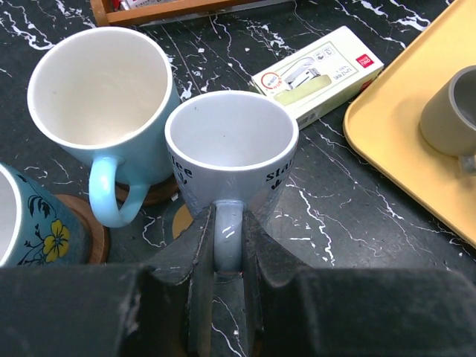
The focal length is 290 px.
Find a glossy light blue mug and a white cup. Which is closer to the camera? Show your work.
Glossy light blue mug: at (103, 96), depth ≈ 20.9 cm
White cup: at (232, 139), depth ≈ 17.9 cm
Compare the depths: 17.9 < 20.9
Closer to the camera: white cup
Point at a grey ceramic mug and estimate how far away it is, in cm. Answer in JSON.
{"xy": [448, 115], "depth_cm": 22.7}
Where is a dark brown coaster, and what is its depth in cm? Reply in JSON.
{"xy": [78, 204], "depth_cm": 24.7}
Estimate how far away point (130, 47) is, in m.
0.183
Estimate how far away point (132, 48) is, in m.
0.183
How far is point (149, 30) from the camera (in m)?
0.317
